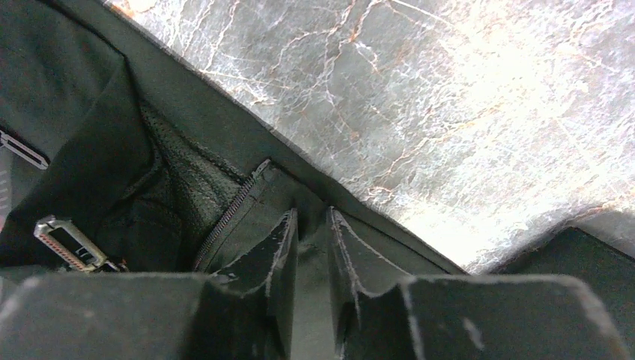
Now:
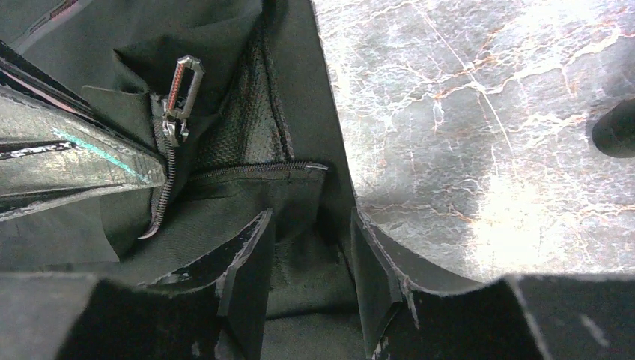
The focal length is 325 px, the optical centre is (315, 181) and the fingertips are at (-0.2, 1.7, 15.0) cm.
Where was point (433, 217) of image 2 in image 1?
[437, 145]
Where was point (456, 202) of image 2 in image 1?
[447, 116]
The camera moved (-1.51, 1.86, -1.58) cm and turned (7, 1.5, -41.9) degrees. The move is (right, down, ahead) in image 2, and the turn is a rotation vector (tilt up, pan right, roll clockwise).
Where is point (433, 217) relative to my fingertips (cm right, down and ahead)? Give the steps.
Match in image 1: (437, 145)
Lens distortion: small
With the camera's turn undone = (437, 145) rotated by (-7, -1.5, 41.9) degrees = (408, 269)
Disparity in y = 269 - 217 = 52 px
Pixels from centre = 269 - 181 = 88 px
Depth = (focal length * move down - pixels from centre * move ahead) / disparity = (325 * 1.86 - 88 * (-1.58)) / 52 = (604.5 - (-139.04)) / 52 = 743.54 / 52 = 14.3 cm
Right of the camera = (x - centre x) * depth / focal length = (433 - 315) * 14.3 / 325 = 5.2 cm
Down from the camera = (y - centre y) * depth / focal length = (217 - 181) * 14.3 / 325 = 1.6 cm
From the fingertips = (right, down, depth) - fingertips = (5.2, 1.6, 14.3) - (-0.2, 1.7, 15.0) = (5.4, -0.1, -0.7) cm
Between the fingers? no
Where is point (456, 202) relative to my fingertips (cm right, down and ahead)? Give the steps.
Match in image 1: (447, 116)
Lens distortion: small
With the camera's turn undone = (447, 116) rotated by (-7, -1.5, 41.9) degrees = (434, 254)
Disparity in y = 254 - 202 = 52 px
Pixels from centre = 254 - 181 = 73 px
Depth = (focal length * move down - pixels from centre * move ahead) / disparity = (325 * 1.86 - 73 * (-1.58)) / 52 = (604.5 - (-115.34)) / 52 = 719.84 / 52 = 13.8 cm
Right of the camera = (x - centre x) * depth / focal length = (456 - 315) * 13.8 / 325 = 6.0 cm
Down from the camera = (y - centre y) * depth / focal length = (202 - 181) * 13.8 / 325 = 0.9 cm
From the fingertips = (right, down, depth) - fingertips = (6.0, 0.9, 13.8) - (-0.2, 1.7, 15.0) = (6.2, -0.8, -1.2) cm
Between the fingers? no
